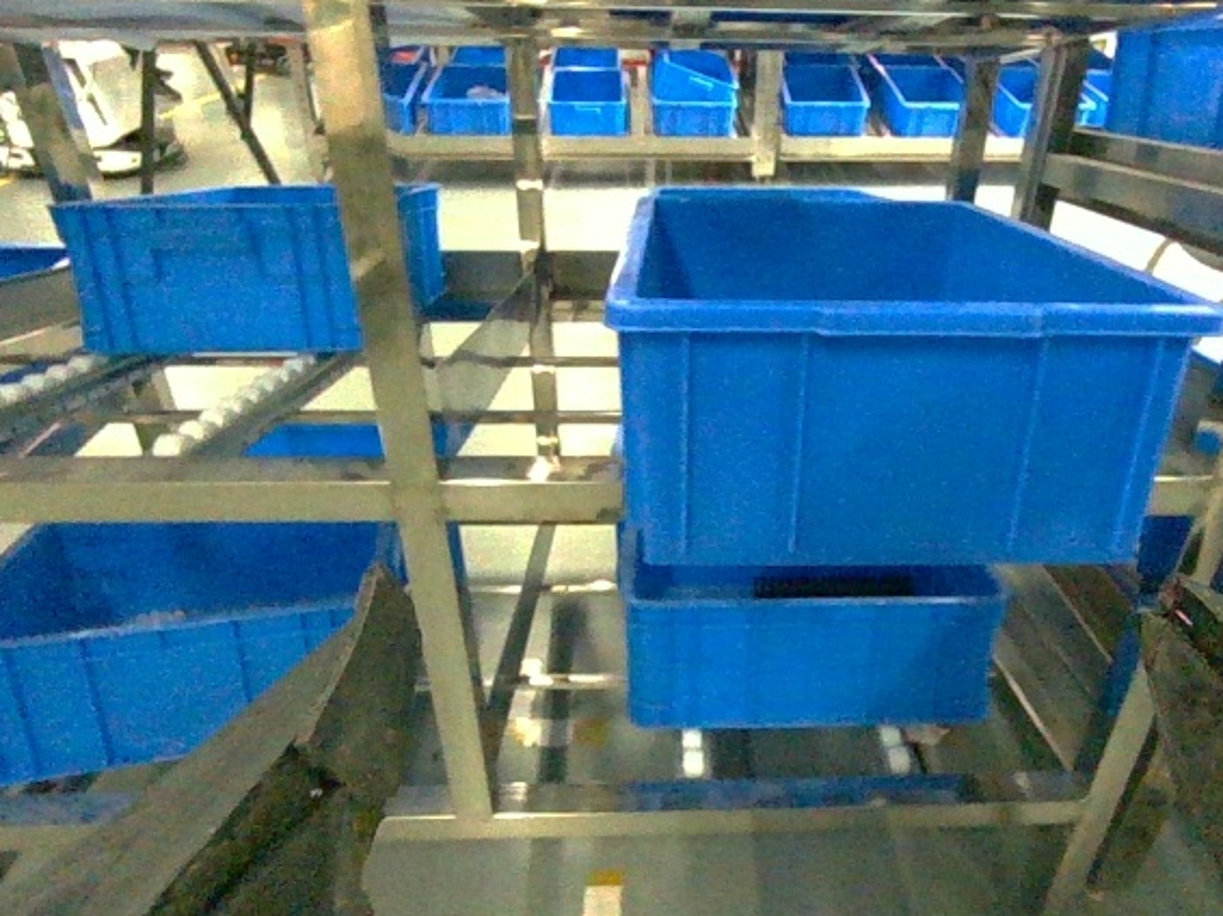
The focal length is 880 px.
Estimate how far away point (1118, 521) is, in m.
0.567
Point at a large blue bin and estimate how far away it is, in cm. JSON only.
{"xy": [735, 647], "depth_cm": 96.9}
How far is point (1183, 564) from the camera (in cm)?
78.3
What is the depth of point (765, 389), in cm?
49.8
